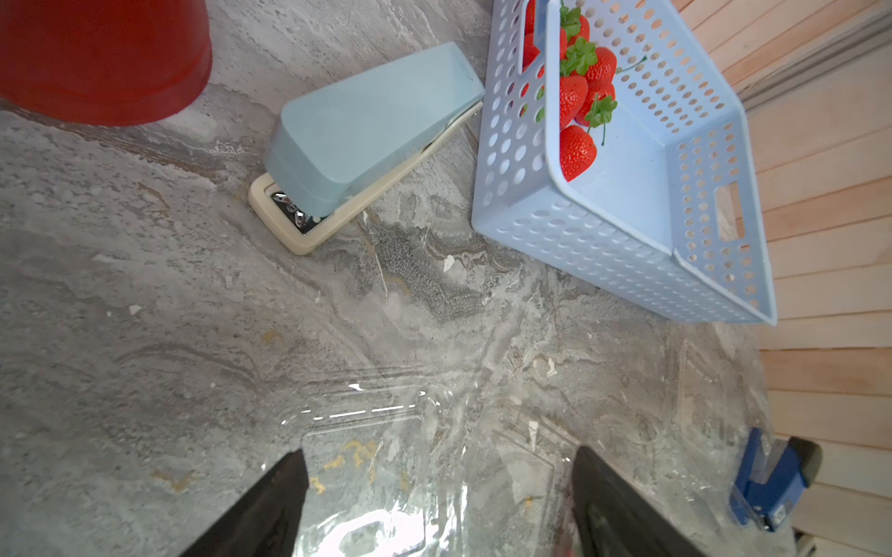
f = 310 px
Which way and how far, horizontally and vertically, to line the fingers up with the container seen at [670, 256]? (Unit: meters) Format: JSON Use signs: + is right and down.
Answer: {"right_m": 0.157, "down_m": -0.009}
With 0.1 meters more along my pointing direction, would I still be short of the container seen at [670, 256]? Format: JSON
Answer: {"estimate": true}
